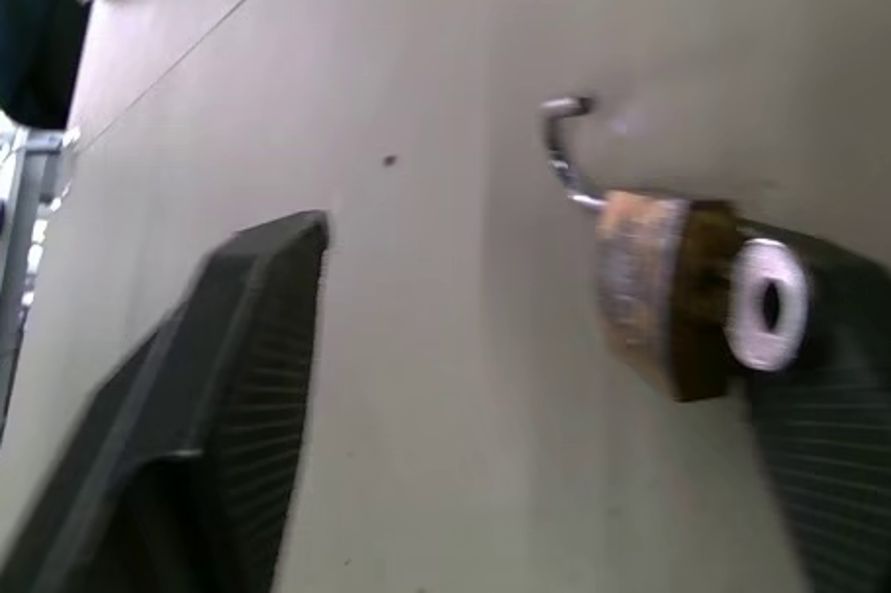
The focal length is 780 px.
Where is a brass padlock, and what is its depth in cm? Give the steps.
Position in the image: (666, 247)
Endpoints: (599, 260), (735, 216)
Size in the image = √((735 - 599)² + (260 - 216)²) = 143 px
Actual size ≈ 1.8 cm
Depth = focal length × actual size / size in the image = 780 × 1.8 / 143 = 9.8 cm
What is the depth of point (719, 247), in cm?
9.0
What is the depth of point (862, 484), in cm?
6.8
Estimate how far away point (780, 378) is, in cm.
8.1
